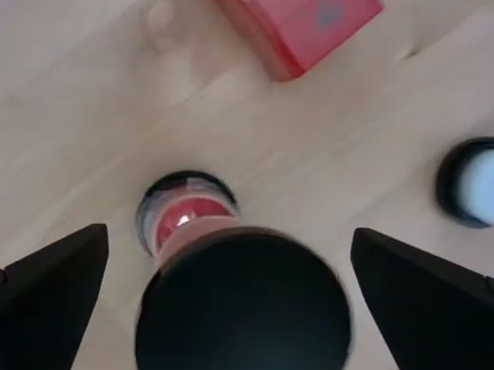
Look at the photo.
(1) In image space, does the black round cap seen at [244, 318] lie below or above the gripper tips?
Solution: Below.
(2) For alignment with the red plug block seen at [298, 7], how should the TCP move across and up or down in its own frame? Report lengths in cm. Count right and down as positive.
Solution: [2.9, -6.7]
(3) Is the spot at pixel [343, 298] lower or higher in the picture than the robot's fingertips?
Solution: Lower.
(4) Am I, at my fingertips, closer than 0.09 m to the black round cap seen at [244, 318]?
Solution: Yep.
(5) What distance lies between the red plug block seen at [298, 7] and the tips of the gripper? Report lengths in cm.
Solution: 9.3
